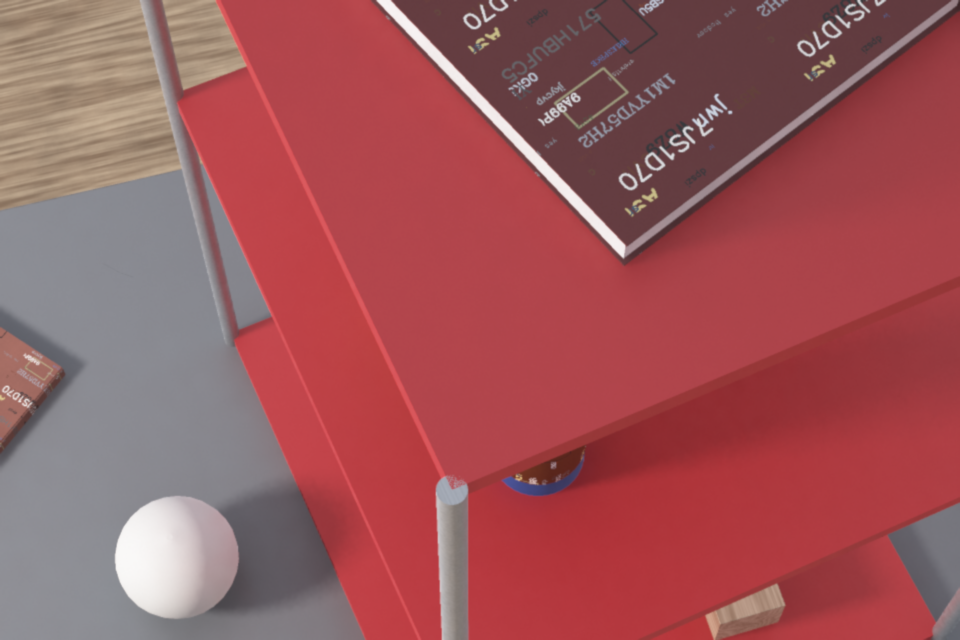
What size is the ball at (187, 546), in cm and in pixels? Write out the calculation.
Real size: about 6.9 cm
Endpoints: (133, 600), (220, 514)
Apparent size = sqrt((220 - 133)^2 + (600 - 514)^2) = 122 px
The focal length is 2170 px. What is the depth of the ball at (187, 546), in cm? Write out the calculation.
Distance = focal length * real size / apparent size = 2170 * 6.9 / 122 = 122.7 cm
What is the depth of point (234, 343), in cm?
136.5
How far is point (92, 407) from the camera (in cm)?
135.1
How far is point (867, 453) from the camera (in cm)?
101.7
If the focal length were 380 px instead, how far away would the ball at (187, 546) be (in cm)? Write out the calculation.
Distance = focal length * real size / apparent size = 380 * 6.9 / 122 = 21.5 cm
